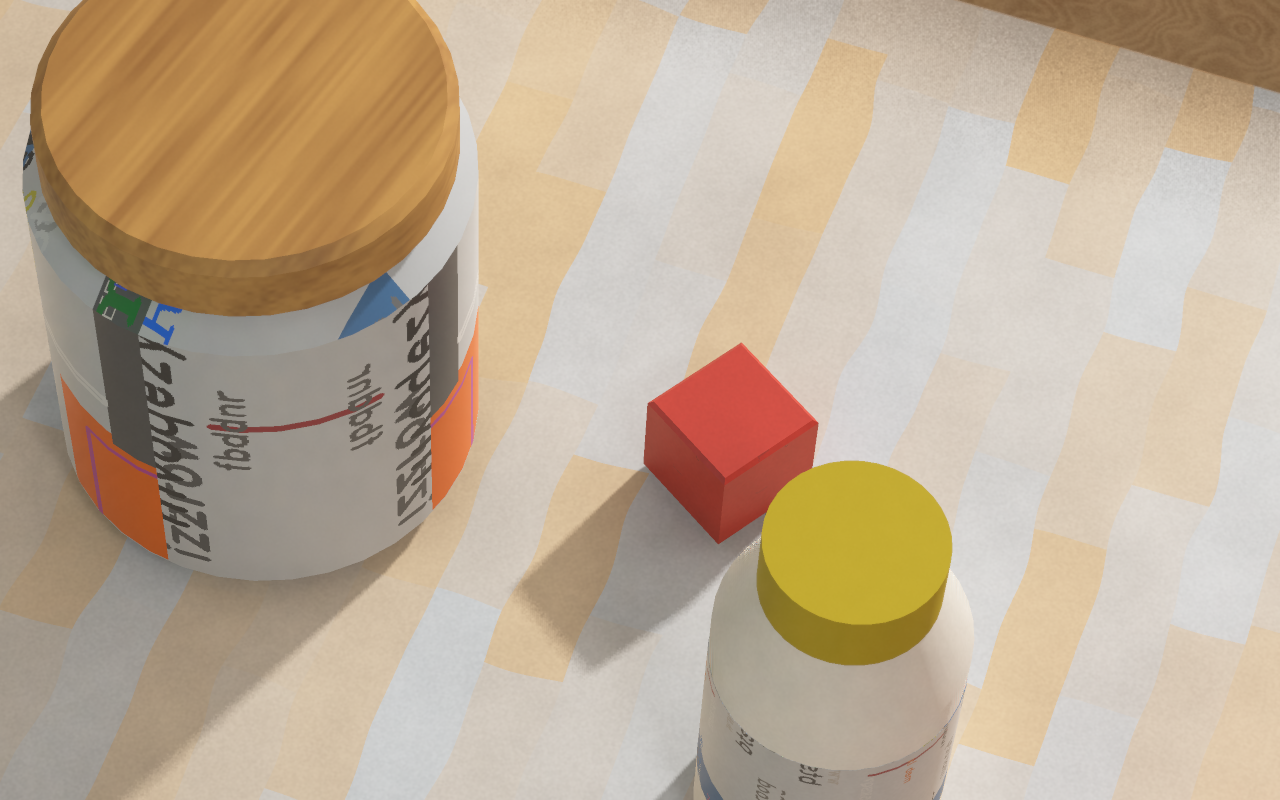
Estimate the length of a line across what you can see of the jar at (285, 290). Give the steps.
Actual size ~ 7.5 cm
Opposite edges: (39, 290), (478, 290)
Apparent size = 478 - 39 = 439 px
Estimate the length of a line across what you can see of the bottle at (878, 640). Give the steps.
Actual size ~ 4.2 cm
Opposite edges: (711, 623), (972, 650)
Apparent size = sqrt((972 - 711)**2 + (650 - 623)**2) = 262 px
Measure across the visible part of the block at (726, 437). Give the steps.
Actual size ~ 3.0 cm
Opposite edges: (669, 491), (783, 386)
Apparent size = sqrt((783 - 669)**2 + (491 - 386)**2) = 155 px
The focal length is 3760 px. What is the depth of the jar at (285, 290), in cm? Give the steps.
Distance from the camera = focal length * actual size / apparent size = 3760 * 7.5 / 439 = 64.2 cm
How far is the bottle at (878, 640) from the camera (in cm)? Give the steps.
Distance from the camera = focal length * actual size / apparent size = 3760 * 4.2 / 262 = 60.3 cm
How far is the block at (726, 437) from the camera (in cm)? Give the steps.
Distance from the camera = focal length * actual size / apparent size = 3760 * 3.0 / 155 = 72.8 cm
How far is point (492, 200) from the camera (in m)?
0.731
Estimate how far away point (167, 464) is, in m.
0.648
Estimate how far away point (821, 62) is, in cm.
75.2
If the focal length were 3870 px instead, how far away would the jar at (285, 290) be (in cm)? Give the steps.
Distance from the camera = focal length * actual size / apparent size = 3870 * 7.5 / 439 = 66.1 cm
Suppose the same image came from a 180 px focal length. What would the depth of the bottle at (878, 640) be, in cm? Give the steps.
Distance from the camera = focal length * actual size / apparent size = 180 * 4.2 / 262 = 2.9 cm
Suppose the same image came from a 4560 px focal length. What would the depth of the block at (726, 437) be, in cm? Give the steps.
Distance from the camera = focal length * actual size / apparent size = 4560 * 3.0 / 155 = 88.3 cm
